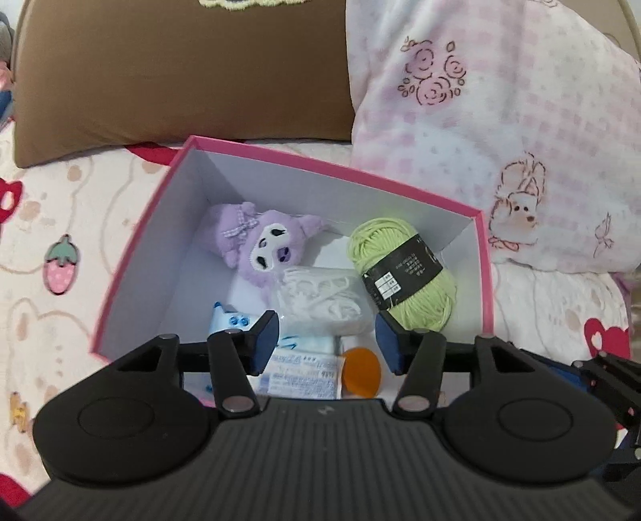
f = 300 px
Query: Along the viewing direction, how far away is the spot at column 189, row 316? (Unit: millimeters) Roughly is fine.
Result: 274
Query: Judging from the image, how far is the spot at column 380, row 86 from the spot at column 364, row 235? (Unit: millimeters) Roughly is fine.
Result: 153
Query: Is distance camera to the spot at column 272, row 162 smaller than 200 mm?
Result: No
Query: Guess how far the spot at column 208, row 264 is from the lens. (Unit: millimeters) Roughly is fine.
Result: 302
Query: Where along the depth axis is the spot at column 380, row 86, counting from the camera? (Unit: millimeters) Roughly is fine.
Result: 268
Query: What's the camera's distance to the spot at column 172, row 339? (Unit: millimeters) Roughly is fine.
Result: 89
Query: what is distance of the spot at column 277, row 80 to the camera
(Unit: millimeters) Roughly is fine.
Result: 299
